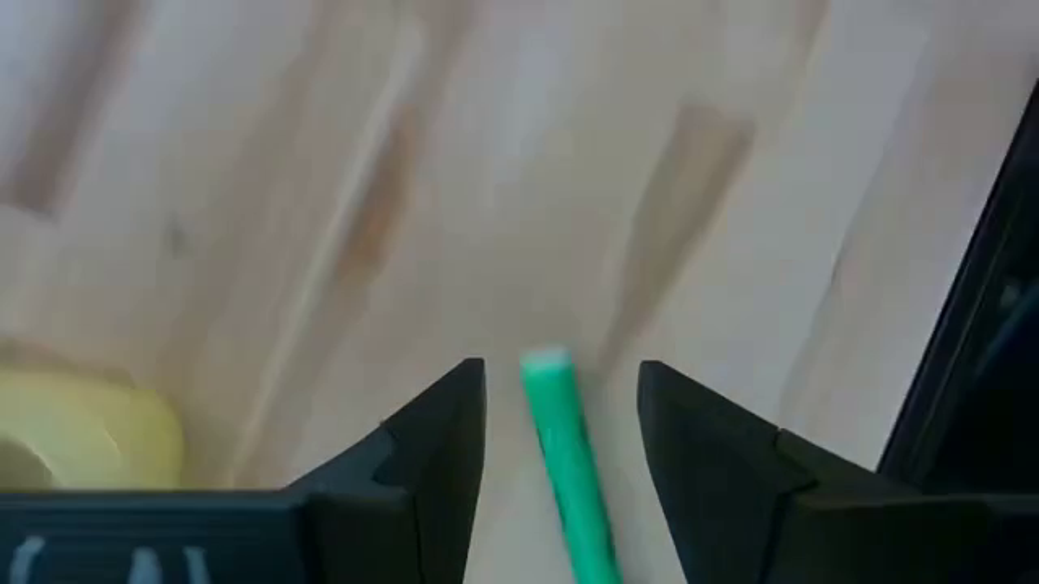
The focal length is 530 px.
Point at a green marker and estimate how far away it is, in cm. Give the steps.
Location: (549, 380)
Edge pixels: (548, 474), (595, 463)
Span in pixels = sqrt((595 - 548)**2 + (474 - 463)**2) = 48 px
Physical span ~ 1.7 cm
Distance = focal length * physical span / span in pixels = 530 * 1.7 / 48 = 18.8 cm
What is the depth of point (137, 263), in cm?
17.7
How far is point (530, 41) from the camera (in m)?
0.19
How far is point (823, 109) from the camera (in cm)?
20.1
